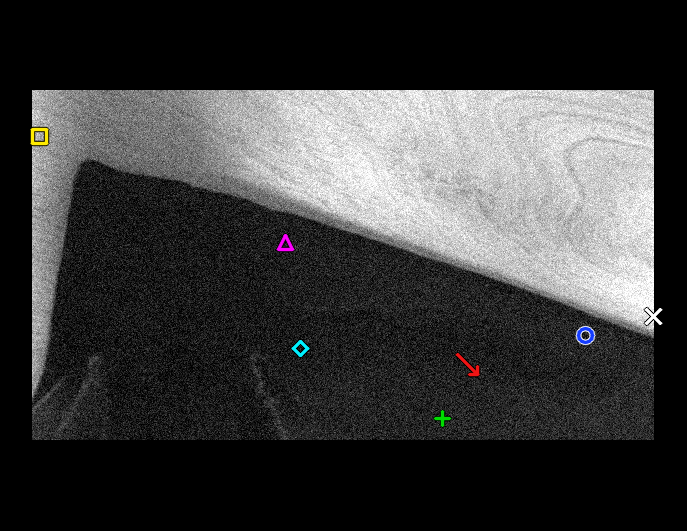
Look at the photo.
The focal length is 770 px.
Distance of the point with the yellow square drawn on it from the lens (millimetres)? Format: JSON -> {"result_mm": 125}
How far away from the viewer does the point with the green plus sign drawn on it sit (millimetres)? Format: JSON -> {"result_mm": 173}
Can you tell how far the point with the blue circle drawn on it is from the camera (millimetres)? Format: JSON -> {"result_mm": 171}
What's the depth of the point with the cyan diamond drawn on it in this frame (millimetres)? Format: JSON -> {"result_mm": 157}
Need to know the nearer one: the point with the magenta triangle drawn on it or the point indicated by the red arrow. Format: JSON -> {"result": "point with the magenta triangle drawn on it"}
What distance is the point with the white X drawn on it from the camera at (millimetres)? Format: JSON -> {"result_mm": 174}
